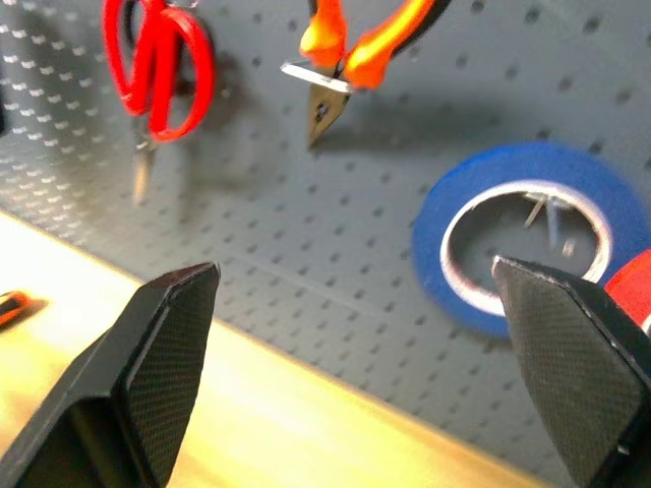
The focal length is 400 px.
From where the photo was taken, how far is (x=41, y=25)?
29.1 centimetres

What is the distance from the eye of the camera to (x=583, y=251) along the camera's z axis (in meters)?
0.198

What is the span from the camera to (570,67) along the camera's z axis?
172mm

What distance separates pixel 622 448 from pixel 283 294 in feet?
0.917

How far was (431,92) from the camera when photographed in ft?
0.646

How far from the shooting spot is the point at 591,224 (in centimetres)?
19.1

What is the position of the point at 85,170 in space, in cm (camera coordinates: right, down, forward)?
(-21.1, -6.5, 35.7)

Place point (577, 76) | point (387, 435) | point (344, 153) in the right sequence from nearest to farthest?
point (577, 76)
point (344, 153)
point (387, 435)

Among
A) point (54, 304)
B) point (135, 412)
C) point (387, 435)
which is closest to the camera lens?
point (135, 412)

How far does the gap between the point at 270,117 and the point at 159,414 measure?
20.7 cm

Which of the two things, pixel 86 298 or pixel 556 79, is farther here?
pixel 86 298

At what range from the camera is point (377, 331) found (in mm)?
305

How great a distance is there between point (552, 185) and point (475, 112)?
0.166 feet

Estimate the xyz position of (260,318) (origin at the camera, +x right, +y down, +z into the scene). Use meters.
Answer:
(-0.054, 0.069, 0.363)

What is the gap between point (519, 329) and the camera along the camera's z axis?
0.306ft

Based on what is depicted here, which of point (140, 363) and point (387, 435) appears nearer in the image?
point (140, 363)

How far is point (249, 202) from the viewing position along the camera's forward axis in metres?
0.290

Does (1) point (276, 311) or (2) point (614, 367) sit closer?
(2) point (614, 367)

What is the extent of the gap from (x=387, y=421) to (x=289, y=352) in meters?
0.105

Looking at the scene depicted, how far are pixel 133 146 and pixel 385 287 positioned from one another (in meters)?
0.221

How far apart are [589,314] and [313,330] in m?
0.282

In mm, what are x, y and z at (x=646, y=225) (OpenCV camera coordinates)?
(149, -8, 180)

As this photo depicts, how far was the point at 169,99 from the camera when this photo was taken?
0.819ft
